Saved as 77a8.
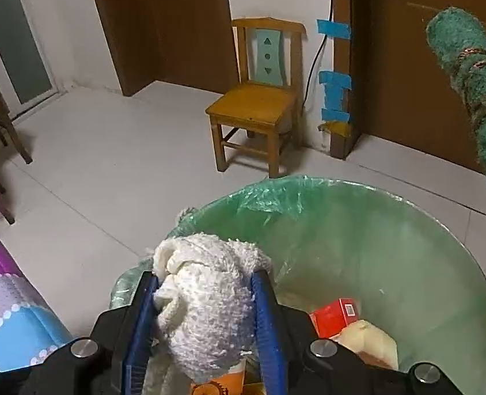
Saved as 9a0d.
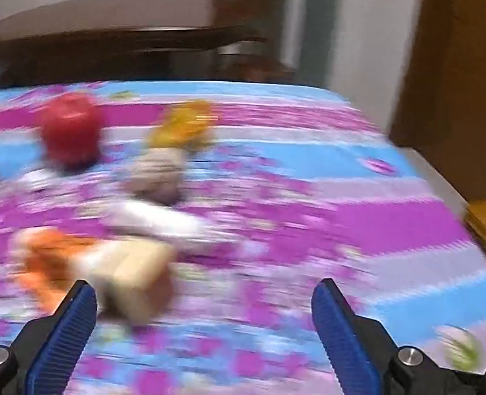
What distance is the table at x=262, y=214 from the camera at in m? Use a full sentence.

The table at x=262, y=214 is at a depth of 0.35m.

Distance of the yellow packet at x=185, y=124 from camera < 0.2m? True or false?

False.

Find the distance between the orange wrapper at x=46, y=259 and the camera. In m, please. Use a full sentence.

The camera sees the orange wrapper at x=46, y=259 at a depth of 0.24m.

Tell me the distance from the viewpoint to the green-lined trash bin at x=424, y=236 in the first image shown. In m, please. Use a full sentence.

The depth of the green-lined trash bin at x=424, y=236 in the first image shown is 0.24m.

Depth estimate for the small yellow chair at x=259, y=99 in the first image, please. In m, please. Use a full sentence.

Measured from the camera, the small yellow chair at x=259, y=99 in the first image is 1.38m away.

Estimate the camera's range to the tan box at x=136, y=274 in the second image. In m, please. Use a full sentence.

Seen from the camera, the tan box at x=136, y=274 in the second image lies at a depth of 0.22m.

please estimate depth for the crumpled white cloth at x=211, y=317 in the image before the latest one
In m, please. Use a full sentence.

The distance from the camera to the crumpled white cloth at x=211, y=317 in the image before the latest one is 0.10m.

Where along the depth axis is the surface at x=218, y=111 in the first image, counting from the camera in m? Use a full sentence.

The distance from the camera to the surface at x=218, y=111 in the first image is 1.35m.

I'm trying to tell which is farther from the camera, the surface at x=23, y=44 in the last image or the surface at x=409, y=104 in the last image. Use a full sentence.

Depth comparison of the surface at x=23, y=44 in the last image and the surface at x=409, y=104 in the last image: the farther is the surface at x=409, y=104 in the last image.

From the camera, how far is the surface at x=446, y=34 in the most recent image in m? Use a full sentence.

In camera coordinates, the surface at x=446, y=34 in the most recent image has a depth of 1.85m.

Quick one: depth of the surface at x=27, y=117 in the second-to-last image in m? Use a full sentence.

The surface at x=27, y=117 in the second-to-last image appears at a camera distance of 2.25m.

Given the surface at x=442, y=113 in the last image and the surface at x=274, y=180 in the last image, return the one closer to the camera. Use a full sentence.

In the comparison between the surface at x=442, y=113 in the last image and the surface at x=274, y=180 in the last image, the closer to the camera is the surface at x=274, y=180 in the last image.

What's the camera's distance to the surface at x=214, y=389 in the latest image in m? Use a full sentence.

The camera is separated from the surface at x=214, y=389 in the latest image by 0.20m.

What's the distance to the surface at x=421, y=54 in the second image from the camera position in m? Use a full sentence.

Measured from the camera, the surface at x=421, y=54 in the second image is 1.95m away.

